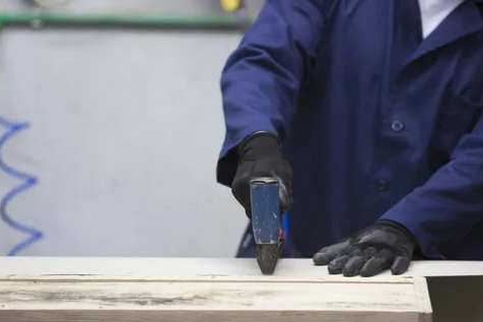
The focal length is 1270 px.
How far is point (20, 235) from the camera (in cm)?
302.1
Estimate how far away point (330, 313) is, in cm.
173.0
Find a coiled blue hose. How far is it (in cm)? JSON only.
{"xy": [6, 168], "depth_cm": 297.8}
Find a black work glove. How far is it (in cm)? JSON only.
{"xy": [370, 251], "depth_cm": 194.9}
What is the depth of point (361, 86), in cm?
220.7
